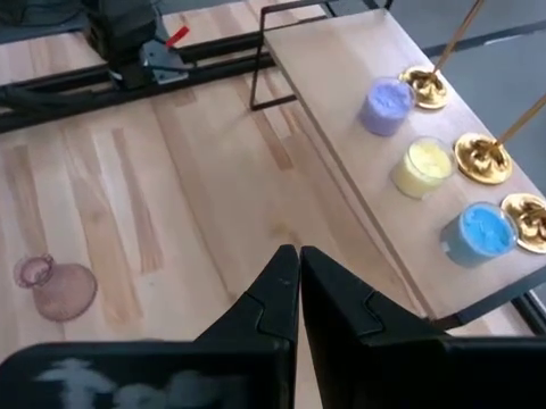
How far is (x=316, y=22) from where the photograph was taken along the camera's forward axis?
0.50 meters

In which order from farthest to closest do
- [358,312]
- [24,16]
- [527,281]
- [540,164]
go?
[540,164] → [24,16] → [527,281] → [358,312]

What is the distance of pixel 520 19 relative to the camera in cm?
232.0

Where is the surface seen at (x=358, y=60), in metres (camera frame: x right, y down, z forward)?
(0.110, -0.185, 0.475)

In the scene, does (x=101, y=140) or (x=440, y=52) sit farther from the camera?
(x=440, y=52)

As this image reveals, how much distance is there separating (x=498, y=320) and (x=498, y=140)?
249 millimetres

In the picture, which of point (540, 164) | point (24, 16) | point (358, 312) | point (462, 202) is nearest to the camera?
point (358, 312)

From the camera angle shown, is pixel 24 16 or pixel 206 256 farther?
pixel 24 16

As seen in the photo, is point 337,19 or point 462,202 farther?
point 337,19

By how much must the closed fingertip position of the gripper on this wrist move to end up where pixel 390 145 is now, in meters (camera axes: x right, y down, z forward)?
(0.122, -0.084, 0.306)

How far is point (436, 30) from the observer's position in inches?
85.36

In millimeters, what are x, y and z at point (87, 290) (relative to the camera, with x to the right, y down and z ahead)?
(-224, 104, 444)

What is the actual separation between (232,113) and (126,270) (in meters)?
0.29

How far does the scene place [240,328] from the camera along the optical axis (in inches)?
2.39

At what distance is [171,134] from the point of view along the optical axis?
22.27 inches

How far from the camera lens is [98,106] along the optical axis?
0.56 meters

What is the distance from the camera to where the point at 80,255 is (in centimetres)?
46.4

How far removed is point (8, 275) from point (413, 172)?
0.48 meters

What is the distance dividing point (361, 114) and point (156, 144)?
30.5 centimetres

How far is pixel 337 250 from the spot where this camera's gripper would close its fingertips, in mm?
410

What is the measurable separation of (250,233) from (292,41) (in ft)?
0.85

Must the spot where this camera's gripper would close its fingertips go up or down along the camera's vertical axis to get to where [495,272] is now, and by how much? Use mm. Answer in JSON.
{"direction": "down", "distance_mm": 48}

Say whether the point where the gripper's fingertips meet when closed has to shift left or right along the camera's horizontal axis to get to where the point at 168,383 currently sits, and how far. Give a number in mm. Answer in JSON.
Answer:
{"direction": "left", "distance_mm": 19}

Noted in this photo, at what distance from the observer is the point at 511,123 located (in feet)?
6.11

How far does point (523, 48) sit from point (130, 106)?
97.20 inches

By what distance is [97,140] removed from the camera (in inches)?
21.46

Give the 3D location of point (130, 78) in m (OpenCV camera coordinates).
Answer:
(-0.216, -0.190, 0.557)
